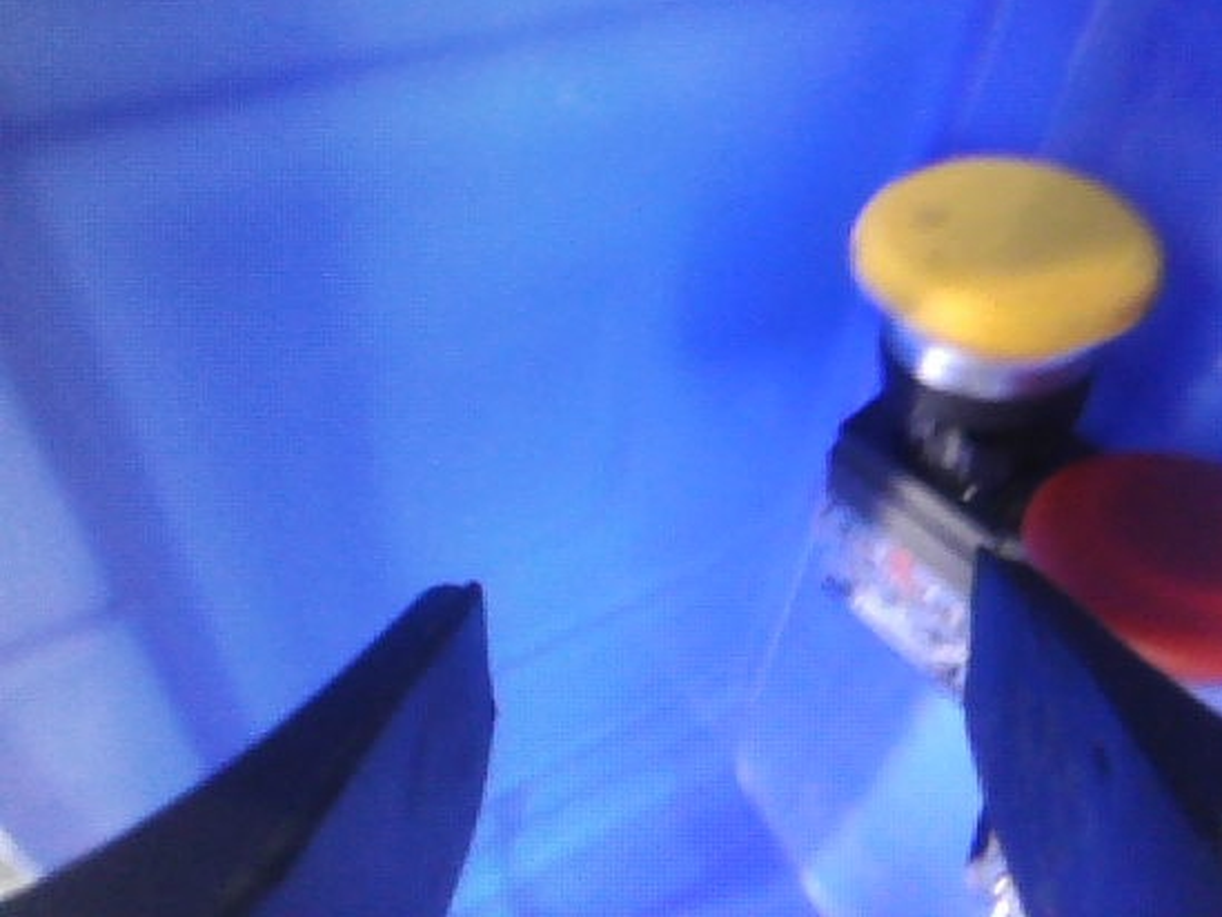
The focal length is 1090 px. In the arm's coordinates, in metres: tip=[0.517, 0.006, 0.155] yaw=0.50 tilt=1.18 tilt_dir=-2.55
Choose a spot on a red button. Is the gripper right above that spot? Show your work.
Red button: at (1205, 566)
Where the gripper would land: (1139, 538)
Error right in the image ≈ 0.007 m
Error up in the image ≈ 0.000 m
Image right, in the arm's axes = (cos(yaw), sin(yaw)) = (cos(0.50), sin(0.50)) = (0.878, 0.479)
Image up, in the arm's axes = (-sin(yaw), cos(yaw)) = (-0.479, 0.878)
Move = error right × image right + error up × image up = 0.007 × (0.878, 0.479) + 0.000 × (-0.479, 0.878) = (0.006, 0.003) m
New position = tip + move = (0.517, 0.006) + (0.006, 0.003) = (0.523, 0.009) m
Length of the move = √(0.006² + 0.003²) = 0.007 m
Lined up (within 0.02 m)? 0.007 < 0.02, so yes
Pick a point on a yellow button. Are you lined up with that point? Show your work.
Yellow button: at (1007, 259)
Where the gripper would land: (1139, 538)
Error right in the image ≈ -0.019 m
Error up in the image ≈ 0.031 m
Image right, in the arm's axes = (cos(yaw), sin(yaw)) = (cos(0.50), sin(0.50)) = (0.878, 0.479)
Image up, in the arm's axes = (-sin(yaw), cos(yaw)) = (-0.479, 0.878)
Move = error right × image right + error up × image up = -0.019 × (0.878, 0.479) + 0.031 × (-0.479, 0.878) = (-0.032, 0.018) m
New position = tip + move = (0.517, 0.006) + (-0.032, 0.018) = (0.485, 0.024) m
Length of the move = √((-0.032)² + 0.018²) = 0.037 m
Lined up (within 0.02 m)? 0.037 ≥ 0.02, so no
